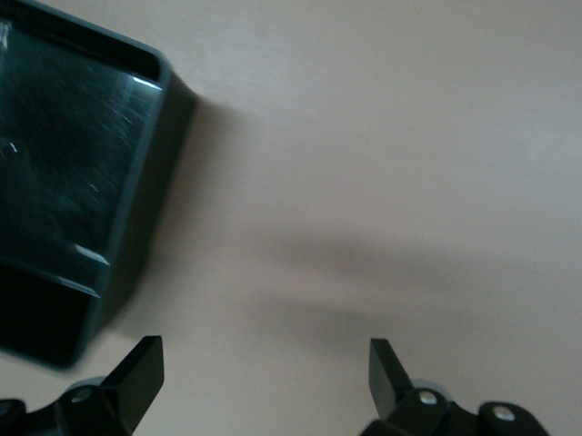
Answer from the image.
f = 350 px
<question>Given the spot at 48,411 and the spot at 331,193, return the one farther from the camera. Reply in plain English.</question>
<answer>My answer is the spot at 331,193.</answer>
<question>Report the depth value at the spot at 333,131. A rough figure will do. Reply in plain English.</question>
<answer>Approximately 13 inches.</answer>
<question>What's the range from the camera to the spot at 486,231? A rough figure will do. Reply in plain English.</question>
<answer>Approximately 13 inches.</answer>
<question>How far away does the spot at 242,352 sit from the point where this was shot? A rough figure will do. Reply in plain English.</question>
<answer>I'd estimate 14 inches.</answer>
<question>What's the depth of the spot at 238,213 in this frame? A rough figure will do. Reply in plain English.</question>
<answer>Roughly 13 inches from the viewpoint.</answer>
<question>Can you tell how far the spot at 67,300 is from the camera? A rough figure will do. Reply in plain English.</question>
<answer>The spot at 67,300 sits about 13 inches away.</answer>
